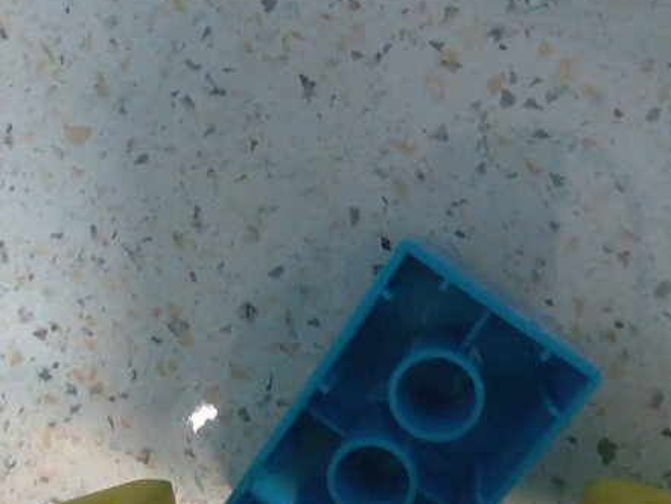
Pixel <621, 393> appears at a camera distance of 9.6 centimetres.
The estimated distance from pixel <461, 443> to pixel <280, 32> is 7.5 centimetres.
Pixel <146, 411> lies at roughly 11.5 centimetres from the camera.
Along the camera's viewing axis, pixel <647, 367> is 9.4 centimetres out.
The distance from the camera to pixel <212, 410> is 11.2 centimetres.
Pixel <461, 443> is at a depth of 9.4 centimetres.
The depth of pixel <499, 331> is 9.1 centimetres.
